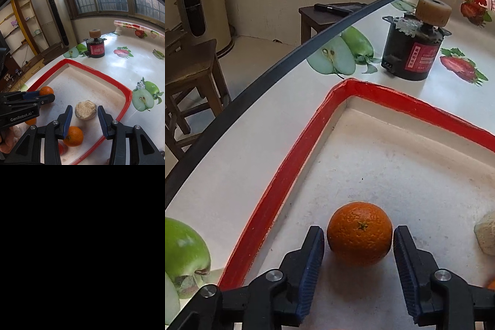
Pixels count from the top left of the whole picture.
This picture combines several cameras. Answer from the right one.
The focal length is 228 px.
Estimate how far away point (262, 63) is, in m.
1.36
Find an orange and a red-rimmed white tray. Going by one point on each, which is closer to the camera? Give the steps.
Orange: pixel (359, 232), depth ≈ 10.6 cm
Red-rimmed white tray: pixel (399, 99), depth ≈ 16.9 cm
Comparison: 10.6 < 16.9
Answer: orange
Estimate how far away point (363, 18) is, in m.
0.24
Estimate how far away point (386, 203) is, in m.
0.15
